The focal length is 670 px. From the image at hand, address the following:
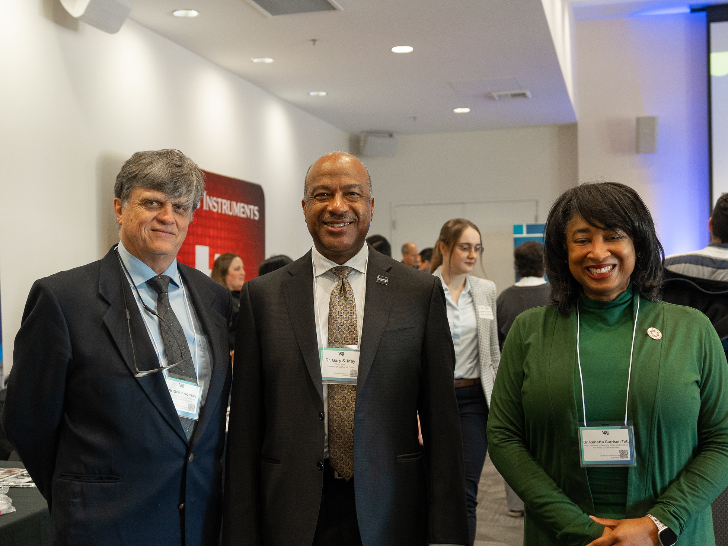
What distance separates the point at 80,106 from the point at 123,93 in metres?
0.48

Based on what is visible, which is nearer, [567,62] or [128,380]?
[128,380]

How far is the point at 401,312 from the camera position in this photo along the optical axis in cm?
186

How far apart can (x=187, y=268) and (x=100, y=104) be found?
3198 millimetres

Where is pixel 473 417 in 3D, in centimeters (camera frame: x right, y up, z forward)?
(54, -71, 330)

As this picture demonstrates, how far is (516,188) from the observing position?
31.7 feet

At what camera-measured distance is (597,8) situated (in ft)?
27.6

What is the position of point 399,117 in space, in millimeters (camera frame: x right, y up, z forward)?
(457, 2021, 8756)

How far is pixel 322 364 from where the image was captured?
1829mm

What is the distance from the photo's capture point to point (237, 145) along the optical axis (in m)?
6.68

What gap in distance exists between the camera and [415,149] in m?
10.1

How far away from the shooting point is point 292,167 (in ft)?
26.1

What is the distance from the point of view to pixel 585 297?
6.00ft

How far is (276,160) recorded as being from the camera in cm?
756

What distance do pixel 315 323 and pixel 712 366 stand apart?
3.38ft

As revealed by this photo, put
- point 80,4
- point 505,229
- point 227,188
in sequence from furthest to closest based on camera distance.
1. point 505,229
2. point 227,188
3. point 80,4

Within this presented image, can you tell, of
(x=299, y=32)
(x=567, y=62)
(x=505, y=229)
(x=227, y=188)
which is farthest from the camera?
(x=505, y=229)

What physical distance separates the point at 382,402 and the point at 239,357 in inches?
16.5

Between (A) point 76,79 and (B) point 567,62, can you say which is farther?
(B) point 567,62

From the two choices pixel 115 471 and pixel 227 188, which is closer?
pixel 115 471

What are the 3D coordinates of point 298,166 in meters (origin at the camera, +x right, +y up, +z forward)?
(-0.79, 1.28, 8.14)

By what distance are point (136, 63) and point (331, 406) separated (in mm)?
4173

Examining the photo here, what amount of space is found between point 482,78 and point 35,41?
4322mm
